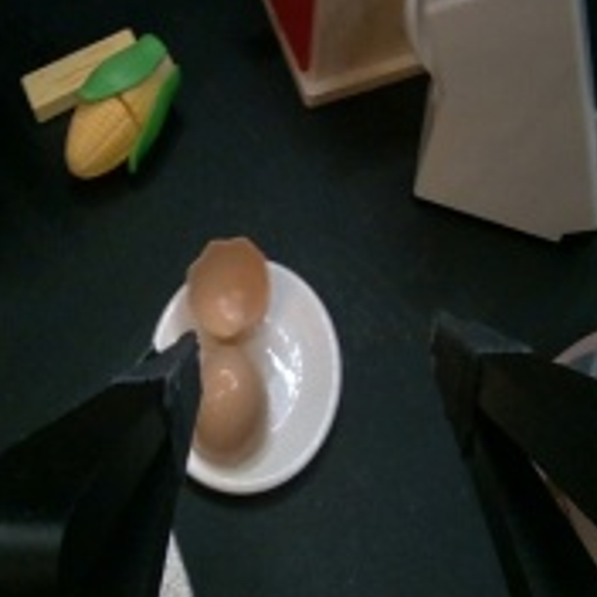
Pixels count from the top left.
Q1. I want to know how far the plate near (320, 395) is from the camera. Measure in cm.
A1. About 27.4cm

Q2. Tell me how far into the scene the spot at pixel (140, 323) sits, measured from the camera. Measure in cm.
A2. About 29.0cm

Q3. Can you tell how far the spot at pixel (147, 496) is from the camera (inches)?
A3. About 4.6in

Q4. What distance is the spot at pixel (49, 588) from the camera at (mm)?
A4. About 69mm

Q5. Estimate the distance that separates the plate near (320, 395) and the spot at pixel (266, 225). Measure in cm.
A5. About 8.9cm

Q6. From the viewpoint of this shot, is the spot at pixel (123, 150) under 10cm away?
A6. No

